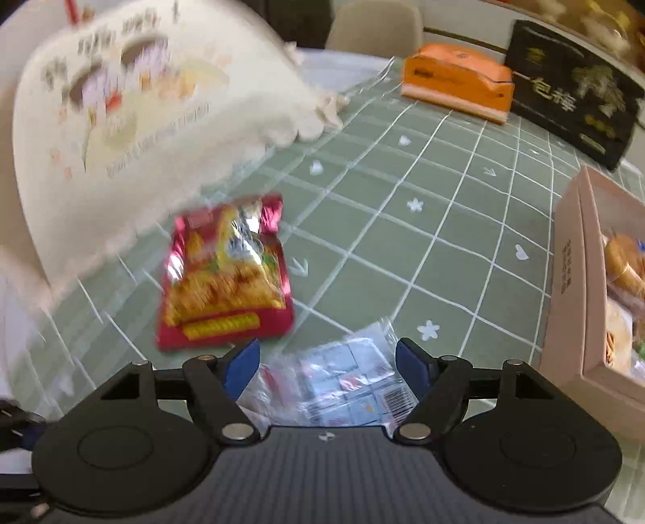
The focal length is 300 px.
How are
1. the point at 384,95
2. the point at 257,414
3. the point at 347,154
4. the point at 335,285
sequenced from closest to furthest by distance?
1. the point at 257,414
2. the point at 335,285
3. the point at 347,154
4. the point at 384,95

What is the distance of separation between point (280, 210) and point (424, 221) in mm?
116

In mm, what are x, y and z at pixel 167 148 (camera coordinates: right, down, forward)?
(-159, -116, 240)

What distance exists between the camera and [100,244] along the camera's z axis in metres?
0.214

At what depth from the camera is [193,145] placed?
25.3 cm

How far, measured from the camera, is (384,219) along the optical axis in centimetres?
22.5

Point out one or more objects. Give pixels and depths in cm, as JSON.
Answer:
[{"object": "cream food cover", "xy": [133, 121], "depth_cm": 21.0}, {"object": "pink box", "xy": [573, 282], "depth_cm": 14.4}, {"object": "red snack bag", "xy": [226, 278], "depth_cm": 18.4}]

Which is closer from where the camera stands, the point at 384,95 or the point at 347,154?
the point at 347,154

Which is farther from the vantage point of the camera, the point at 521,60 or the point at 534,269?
the point at 521,60

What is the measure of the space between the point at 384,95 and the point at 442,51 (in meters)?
0.116

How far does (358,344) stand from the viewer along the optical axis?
16.4 cm

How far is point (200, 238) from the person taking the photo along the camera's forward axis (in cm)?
20.5

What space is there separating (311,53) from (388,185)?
0.511 m

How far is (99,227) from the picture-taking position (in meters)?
0.224

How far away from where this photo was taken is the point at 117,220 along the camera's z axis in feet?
0.760

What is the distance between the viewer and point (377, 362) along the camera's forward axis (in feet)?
0.515

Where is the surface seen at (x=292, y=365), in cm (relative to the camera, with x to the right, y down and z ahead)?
(-1.9, 5.6, 15.6)

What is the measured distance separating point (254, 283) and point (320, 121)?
22.8 cm
